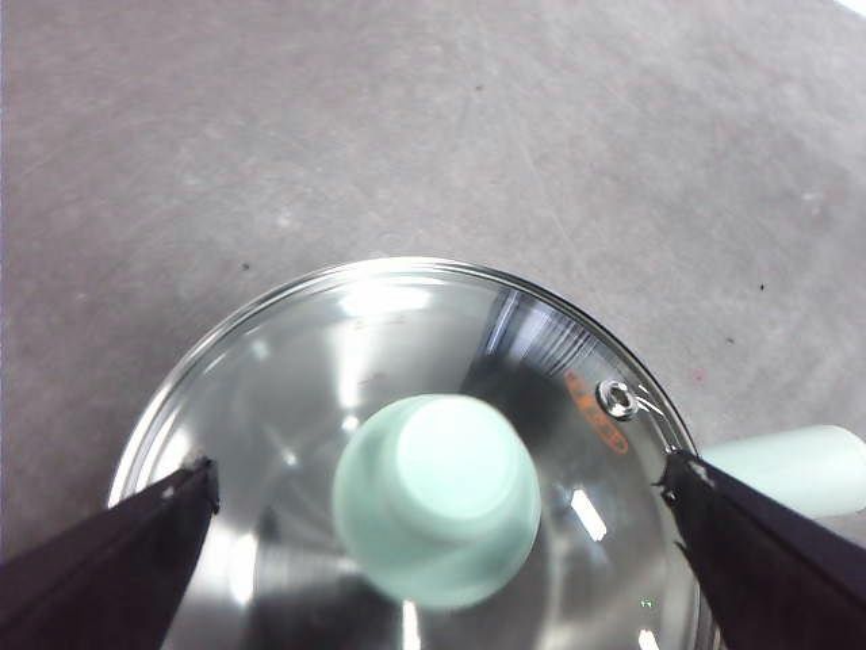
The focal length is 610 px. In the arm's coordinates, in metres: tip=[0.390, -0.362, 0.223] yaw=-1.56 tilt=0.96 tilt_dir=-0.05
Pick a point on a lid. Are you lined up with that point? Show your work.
Lid: pixel (275, 392)
Where the gripper would land if it went straight down: (447, 475)
Gap right in the image: about -0.045 m
Gap up in the image: about 0.039 m
Image right, in the arm's axes = (cos(yaw), sin(yaw)) = (cos(-1.56), sin(-1.56)) = (0.011, -1.000)
Image up, in the arm's axes = (-sin(yaw), cos(yaw)) = (1.000, 0.011)
Move = gap right * image right + gap up * image up = -0.045 * (0.011, -1.000) + 0.039 * (1.000, 0.011) = (0.039, 0.045) m
Goal = tip + move = (0.390, -0.362) + (0.039, 0.045) = (0.429, -0.317) m
Distance to move = sqrt(0.039^2 + 0.045^2) = 0.060 m
Lined up (within 0.02 m)? 0.060 >= 0.02, so no
